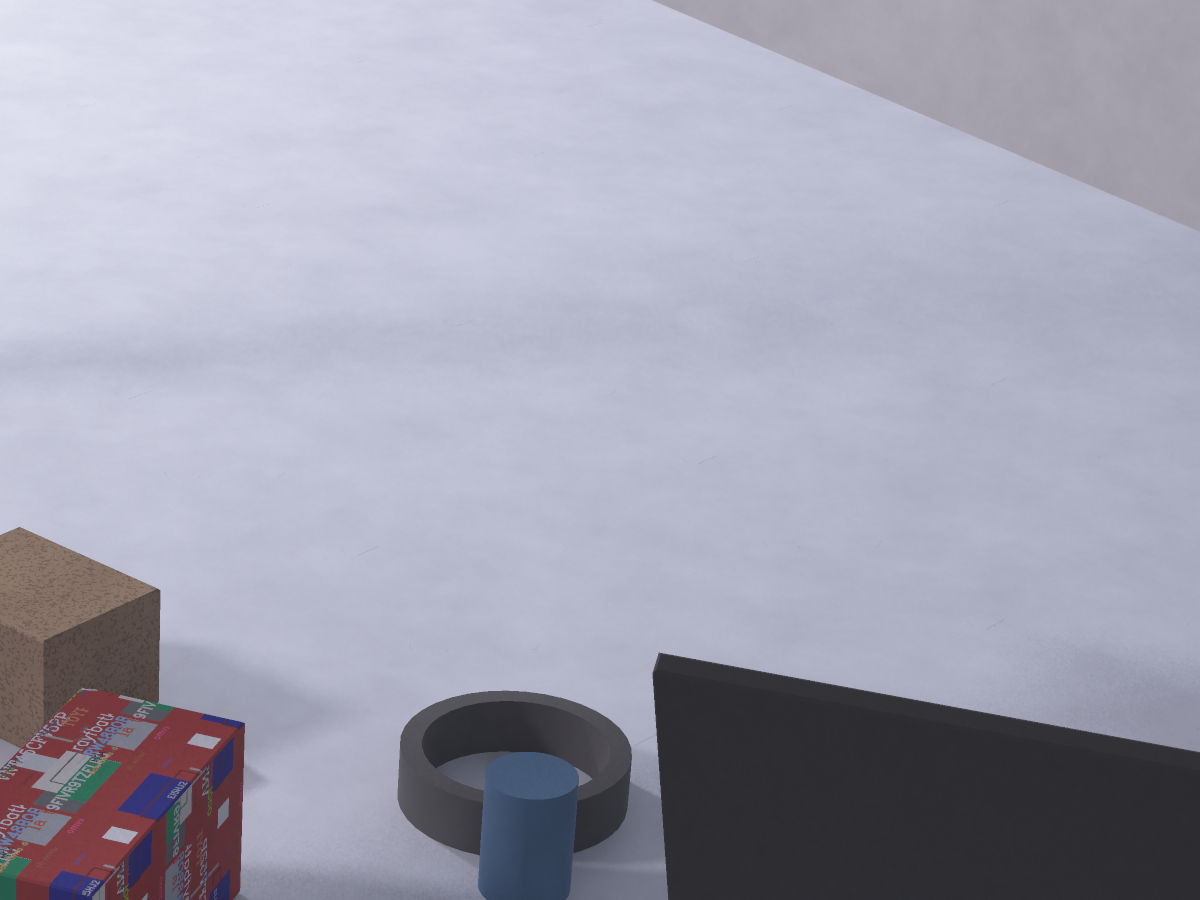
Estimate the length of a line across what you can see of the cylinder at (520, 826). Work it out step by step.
True size ≈ 3.5 cm
Endpoints: (482, 824), (574, 830)
Apparent size = √((574 - 482)² + (830 - 824)²) = 92 px
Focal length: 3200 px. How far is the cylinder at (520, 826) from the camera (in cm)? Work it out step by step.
Distance = focal length × true size / apparent size = 3200 × 3.5 / 92 = 121.7 cm
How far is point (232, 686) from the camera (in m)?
1.366
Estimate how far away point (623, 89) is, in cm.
215.9
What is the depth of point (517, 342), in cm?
173.9
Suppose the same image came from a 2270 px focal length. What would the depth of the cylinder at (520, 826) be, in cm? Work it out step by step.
Distance = focal length × true size / apparent size = 2270 × 3.5 / 92 = 86.4 cm
